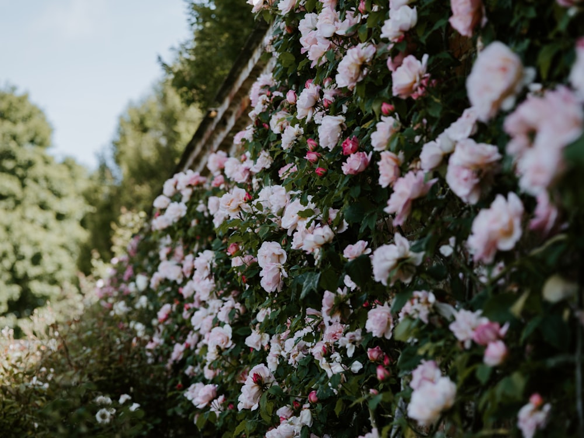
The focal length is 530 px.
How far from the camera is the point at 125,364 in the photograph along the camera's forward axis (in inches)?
144

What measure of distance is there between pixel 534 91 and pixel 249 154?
1935 millimetres

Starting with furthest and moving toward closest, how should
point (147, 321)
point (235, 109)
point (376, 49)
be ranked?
1. point (147, 321)
2. point (235, 109)
3. point (376, 49)

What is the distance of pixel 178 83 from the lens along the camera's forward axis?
558 centimetres

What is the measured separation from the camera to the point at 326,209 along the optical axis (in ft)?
6.28

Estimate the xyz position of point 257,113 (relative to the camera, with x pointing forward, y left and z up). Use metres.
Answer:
(2.71, 0.18, 0.54)

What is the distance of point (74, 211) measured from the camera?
52.3ft

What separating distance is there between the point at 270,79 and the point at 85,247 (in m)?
13.8

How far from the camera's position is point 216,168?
3363 millimetres

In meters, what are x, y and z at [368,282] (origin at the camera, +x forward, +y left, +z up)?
(1.75, -0.25, -0.21)

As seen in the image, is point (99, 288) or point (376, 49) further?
point (99, 288)

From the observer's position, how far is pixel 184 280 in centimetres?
372

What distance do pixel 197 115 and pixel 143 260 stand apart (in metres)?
7.91

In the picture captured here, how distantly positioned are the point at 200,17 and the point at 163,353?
3263 mm

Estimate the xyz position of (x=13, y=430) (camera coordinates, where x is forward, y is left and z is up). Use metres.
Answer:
(2.63, 1.38, -1.05)

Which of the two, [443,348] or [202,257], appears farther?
[202,257]

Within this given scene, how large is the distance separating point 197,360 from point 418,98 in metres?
2.23

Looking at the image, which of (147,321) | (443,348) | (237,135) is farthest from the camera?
(147,321)

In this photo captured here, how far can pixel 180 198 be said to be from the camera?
3.69 metres

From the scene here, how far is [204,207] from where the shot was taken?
11.0 ft

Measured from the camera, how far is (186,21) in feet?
17.6

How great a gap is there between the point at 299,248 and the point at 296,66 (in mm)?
918

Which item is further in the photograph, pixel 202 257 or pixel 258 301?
pixel 202 257
